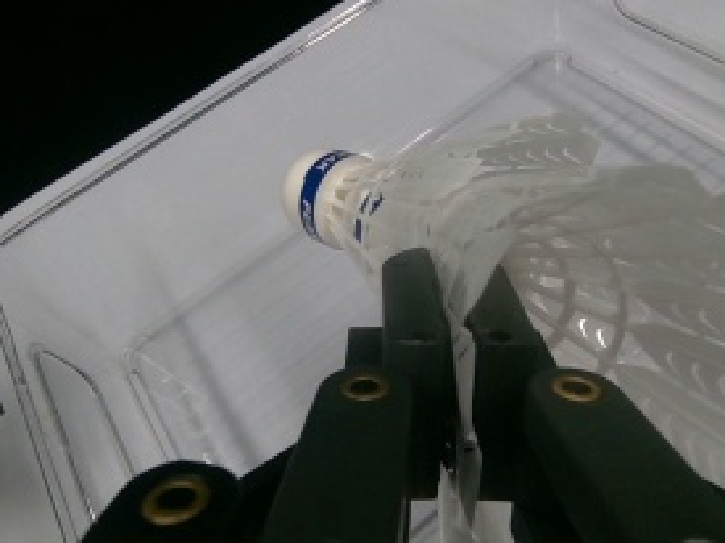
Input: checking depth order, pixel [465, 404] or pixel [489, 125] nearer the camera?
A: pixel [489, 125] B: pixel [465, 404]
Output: B: pixel [465, 404]
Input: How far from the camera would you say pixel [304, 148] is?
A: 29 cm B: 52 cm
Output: A: 29 cm
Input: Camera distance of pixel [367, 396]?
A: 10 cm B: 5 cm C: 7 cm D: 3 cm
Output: C: 7 cm
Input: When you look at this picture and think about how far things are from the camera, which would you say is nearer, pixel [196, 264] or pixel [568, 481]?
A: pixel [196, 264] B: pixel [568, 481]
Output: B: pixel [568, 481]
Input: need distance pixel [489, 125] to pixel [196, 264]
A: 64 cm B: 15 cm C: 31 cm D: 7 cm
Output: B: 15 cm
